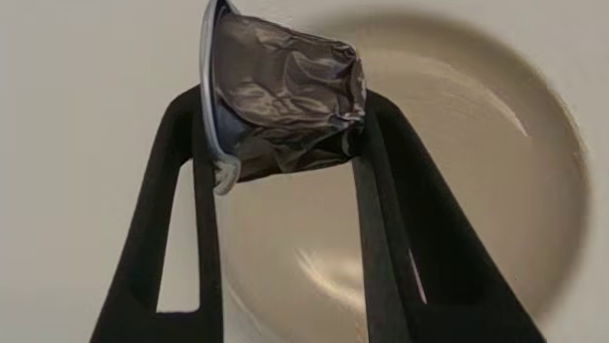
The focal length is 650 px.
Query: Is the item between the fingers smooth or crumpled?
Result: The item between the fingers is crumpled.
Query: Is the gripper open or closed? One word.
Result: Open
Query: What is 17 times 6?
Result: 17 times 6 is 102.
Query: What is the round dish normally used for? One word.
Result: Serving
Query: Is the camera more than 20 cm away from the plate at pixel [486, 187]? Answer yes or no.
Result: Yes
